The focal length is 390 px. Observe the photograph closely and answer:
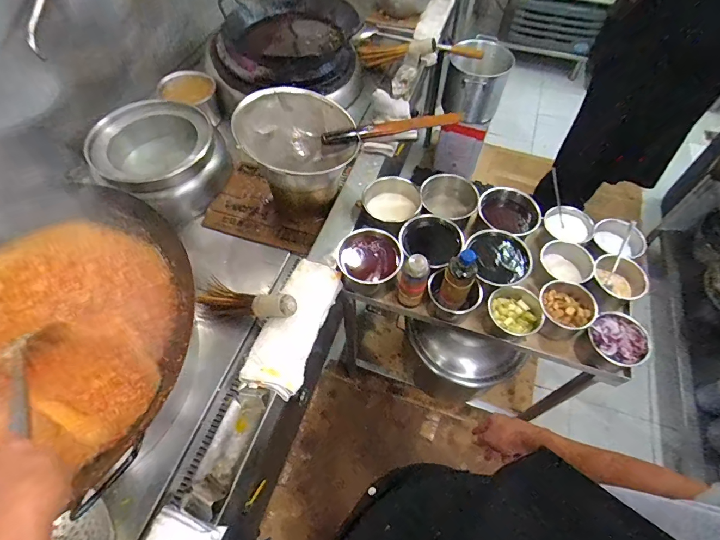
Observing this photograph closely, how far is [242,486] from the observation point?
140.0cm

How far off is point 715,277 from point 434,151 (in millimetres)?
1421

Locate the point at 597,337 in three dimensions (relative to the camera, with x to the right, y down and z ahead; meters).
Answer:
(0.507, 0.145, 0.832)

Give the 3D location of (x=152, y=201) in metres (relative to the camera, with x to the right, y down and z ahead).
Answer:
(-0.567, -0.186, 1.062)

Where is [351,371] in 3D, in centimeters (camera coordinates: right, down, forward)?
(-3.5, 41.2, 158.0)

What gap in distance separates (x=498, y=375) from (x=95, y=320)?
3.644ft

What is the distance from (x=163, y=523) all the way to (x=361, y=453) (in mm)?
967

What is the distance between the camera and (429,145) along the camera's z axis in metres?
2.281

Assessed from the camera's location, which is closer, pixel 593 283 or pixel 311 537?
pixel 593 283

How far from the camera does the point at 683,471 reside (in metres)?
1.494

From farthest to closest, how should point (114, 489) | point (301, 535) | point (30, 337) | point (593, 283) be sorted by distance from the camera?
point (301, 535), point (593, 283), point (114, 489), point (30, 337)

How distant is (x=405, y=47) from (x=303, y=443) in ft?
5.046

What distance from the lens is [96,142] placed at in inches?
42.09

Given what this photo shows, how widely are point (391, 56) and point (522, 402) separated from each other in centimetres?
141.2

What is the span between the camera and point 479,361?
1.250 m

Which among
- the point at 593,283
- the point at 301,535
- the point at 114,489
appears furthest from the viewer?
the point at 301,535

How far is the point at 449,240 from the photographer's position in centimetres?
98.5

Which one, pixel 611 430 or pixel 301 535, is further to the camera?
pixel 611 430

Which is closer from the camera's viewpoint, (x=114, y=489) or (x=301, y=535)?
(x=114, y=489)

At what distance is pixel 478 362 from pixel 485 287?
439 millimetres

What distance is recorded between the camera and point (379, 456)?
1537 mm

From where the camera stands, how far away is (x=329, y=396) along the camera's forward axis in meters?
1.564

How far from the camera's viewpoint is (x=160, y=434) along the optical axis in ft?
2.841
